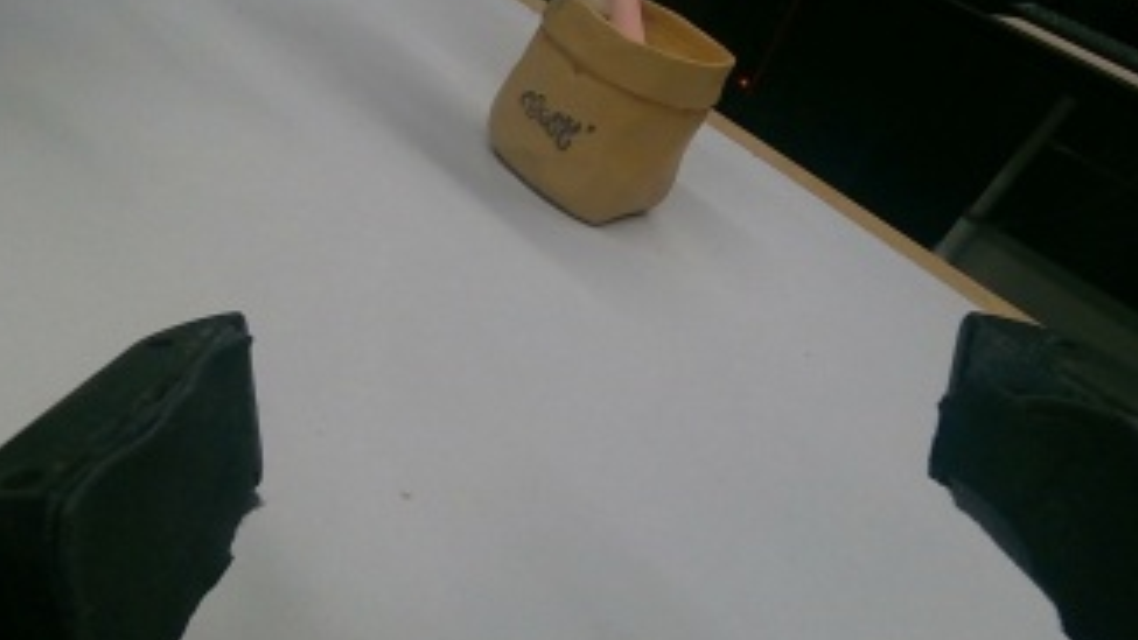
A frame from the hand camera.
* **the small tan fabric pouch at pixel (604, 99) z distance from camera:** 290 millimetres
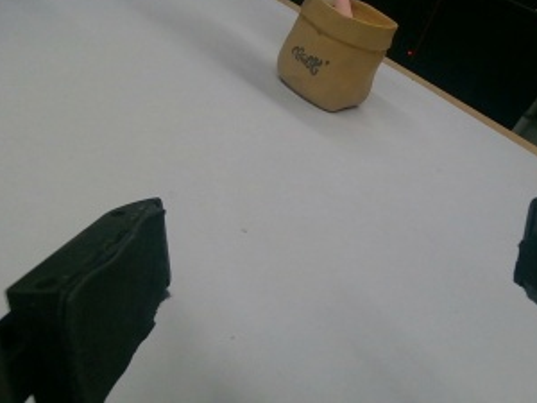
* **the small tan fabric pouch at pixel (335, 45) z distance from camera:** 297 millimetres
